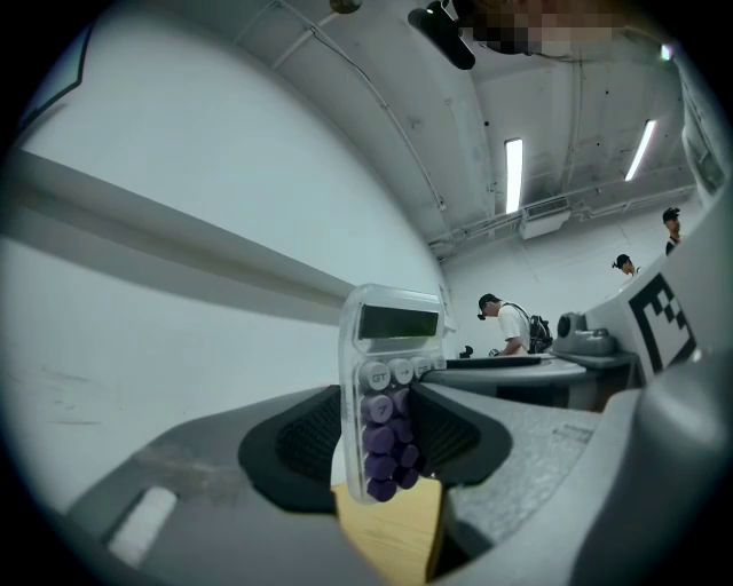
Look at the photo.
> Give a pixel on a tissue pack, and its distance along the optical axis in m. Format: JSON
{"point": null, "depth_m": null}
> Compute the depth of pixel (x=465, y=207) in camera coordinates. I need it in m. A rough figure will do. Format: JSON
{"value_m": 2.4}
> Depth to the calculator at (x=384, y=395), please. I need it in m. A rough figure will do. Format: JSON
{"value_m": 0.1}
